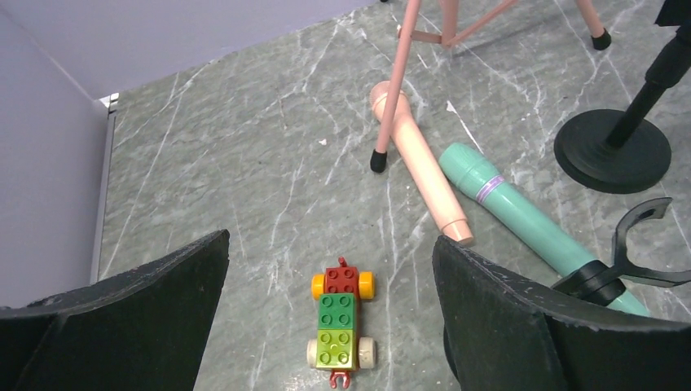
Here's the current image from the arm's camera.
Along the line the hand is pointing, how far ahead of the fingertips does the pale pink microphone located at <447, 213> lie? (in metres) about 0.140 m
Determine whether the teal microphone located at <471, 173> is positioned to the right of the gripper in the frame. yes
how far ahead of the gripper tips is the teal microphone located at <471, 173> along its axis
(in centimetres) about 17.7 cm
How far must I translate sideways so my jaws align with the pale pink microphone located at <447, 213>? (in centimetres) 11.3 cm to the right
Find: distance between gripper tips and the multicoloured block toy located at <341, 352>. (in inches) about 7.4 in
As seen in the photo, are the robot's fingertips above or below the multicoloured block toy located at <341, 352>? above
